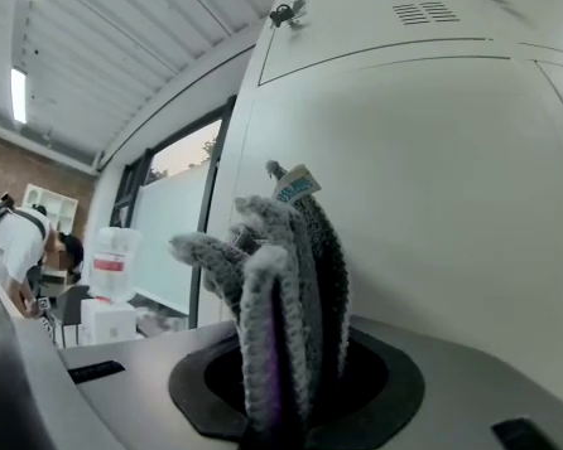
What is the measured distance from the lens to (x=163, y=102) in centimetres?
161.8

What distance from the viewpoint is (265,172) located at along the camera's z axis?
154 millimetres

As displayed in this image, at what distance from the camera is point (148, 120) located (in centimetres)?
184.4

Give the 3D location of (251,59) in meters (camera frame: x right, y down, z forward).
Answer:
(-0.048, -0.240, 0.224)

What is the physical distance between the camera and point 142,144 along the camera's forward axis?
7.417 feet

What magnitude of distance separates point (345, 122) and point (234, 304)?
13.8cm

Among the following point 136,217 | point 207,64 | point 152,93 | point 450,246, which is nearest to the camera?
point 450,246

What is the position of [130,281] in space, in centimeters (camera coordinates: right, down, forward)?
(-96.1, 36.3, 103.3)

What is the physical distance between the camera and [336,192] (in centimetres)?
12.0

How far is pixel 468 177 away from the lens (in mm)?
79

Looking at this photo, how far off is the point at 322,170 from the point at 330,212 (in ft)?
0.104

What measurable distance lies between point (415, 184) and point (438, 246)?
3.8 centimetres

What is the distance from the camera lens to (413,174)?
0.318 ft

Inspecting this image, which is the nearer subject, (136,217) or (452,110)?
(452,110)

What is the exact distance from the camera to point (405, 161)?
100 mm

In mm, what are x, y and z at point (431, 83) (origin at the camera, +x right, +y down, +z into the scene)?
(111, -107, 97)

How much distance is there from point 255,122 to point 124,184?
12.279 feet

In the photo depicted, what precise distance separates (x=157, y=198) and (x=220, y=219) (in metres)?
2.252

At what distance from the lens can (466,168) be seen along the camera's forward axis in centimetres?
8.0

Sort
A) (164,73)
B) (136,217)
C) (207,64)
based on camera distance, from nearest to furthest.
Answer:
1. (207,64)
2. (164,73)
3. (136,217)

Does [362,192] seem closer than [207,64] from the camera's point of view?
Yes

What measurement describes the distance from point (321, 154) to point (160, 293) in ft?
6.407

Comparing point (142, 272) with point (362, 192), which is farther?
point (142, 272)
